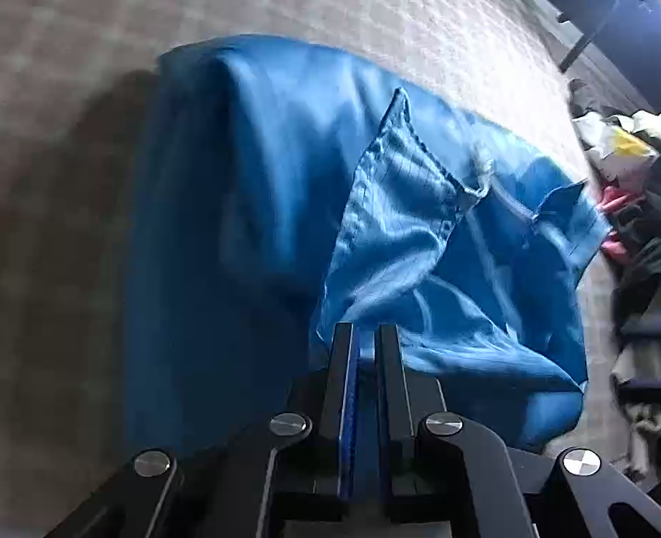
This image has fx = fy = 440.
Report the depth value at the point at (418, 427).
7.6 centimetres.
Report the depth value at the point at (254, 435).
7.4 centimetres.
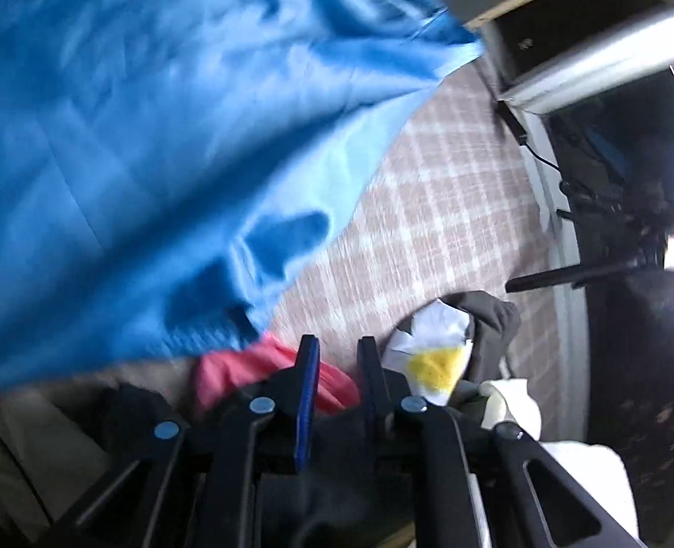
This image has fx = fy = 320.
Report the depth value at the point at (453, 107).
31.2 centimetres.
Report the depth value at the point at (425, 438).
6.2 centimetres.
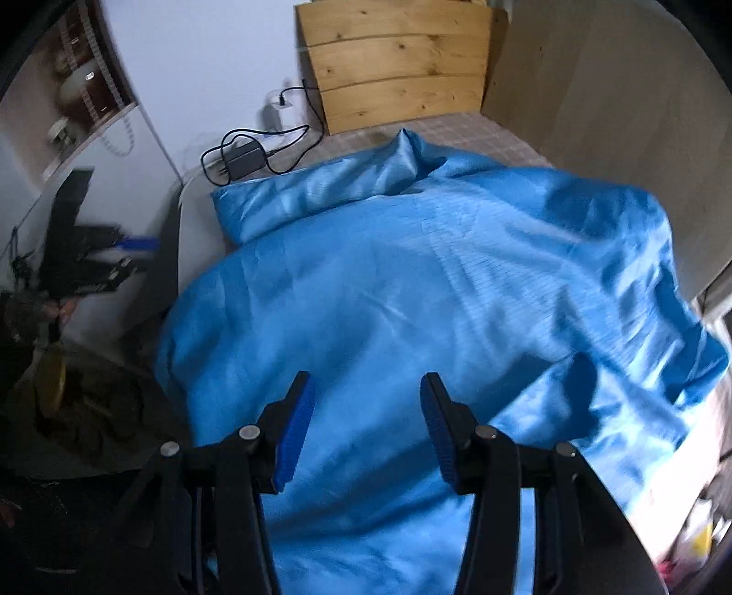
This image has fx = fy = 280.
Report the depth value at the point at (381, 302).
24.9 centimetres.
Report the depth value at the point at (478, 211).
29.5 centimetres.
